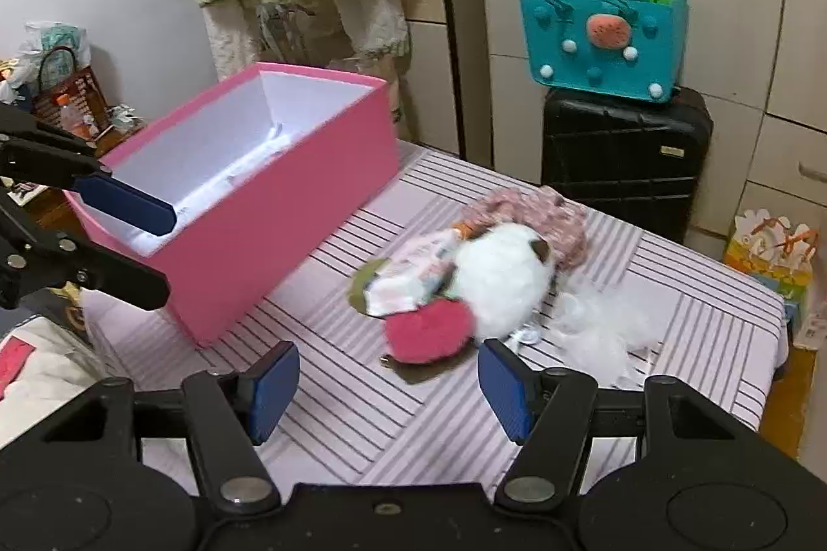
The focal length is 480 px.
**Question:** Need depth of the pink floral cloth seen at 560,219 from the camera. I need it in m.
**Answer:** 0.352 meters.

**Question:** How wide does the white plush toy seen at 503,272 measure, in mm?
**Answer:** 68 millimeters.

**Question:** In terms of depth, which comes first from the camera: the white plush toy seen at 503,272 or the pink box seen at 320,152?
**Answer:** The white plush toy.

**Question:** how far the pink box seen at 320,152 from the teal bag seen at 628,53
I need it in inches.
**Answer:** 26.3 inches.

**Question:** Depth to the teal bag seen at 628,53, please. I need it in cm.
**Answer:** 75.6 centimeters.

